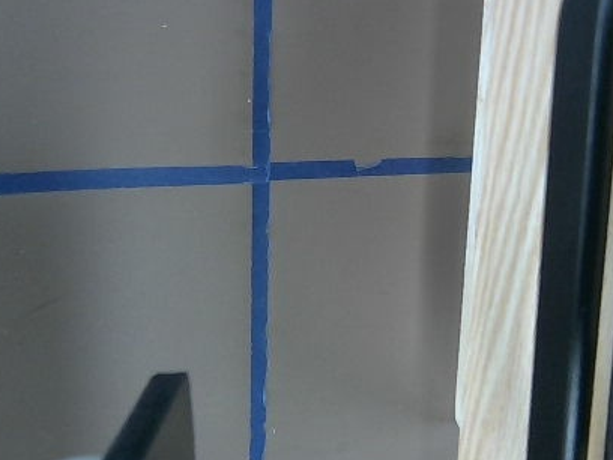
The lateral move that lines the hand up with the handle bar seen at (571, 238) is 30 millimetres to the right.
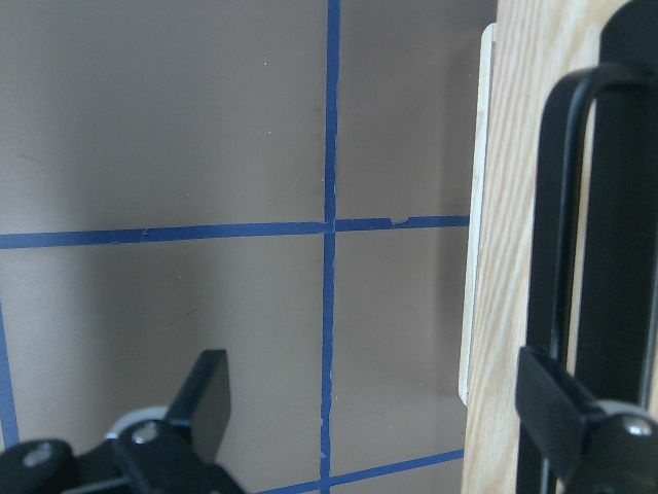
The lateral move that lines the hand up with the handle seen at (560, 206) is 53 millimetres to the right.
